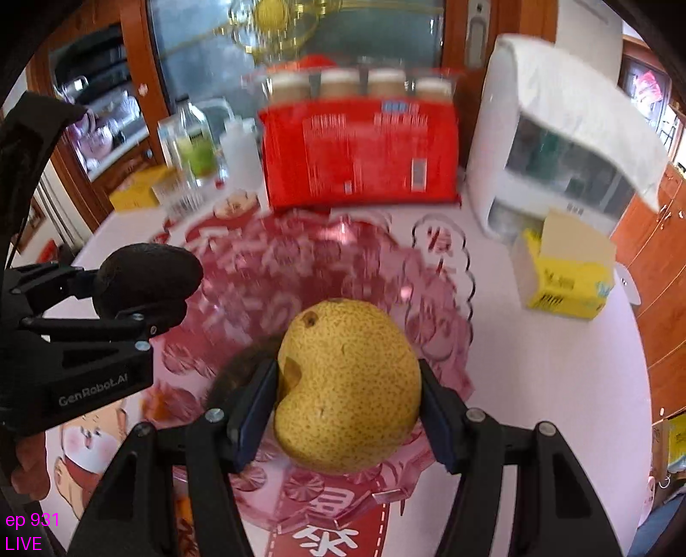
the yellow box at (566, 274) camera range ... 22.7 centimetres
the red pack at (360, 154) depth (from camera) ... 30.5 centimetres
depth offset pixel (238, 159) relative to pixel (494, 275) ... 8.9 centimetres
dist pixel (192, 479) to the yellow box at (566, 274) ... 36.0 centimetres
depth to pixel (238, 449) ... 6.7 centimetres
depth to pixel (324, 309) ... 10.8 centimetres
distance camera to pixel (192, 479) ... 4.8 centimetres
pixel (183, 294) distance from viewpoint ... 14.4 centimetres
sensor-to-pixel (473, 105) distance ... 30.6 centimetres
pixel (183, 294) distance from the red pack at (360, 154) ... 27.2 centimetres
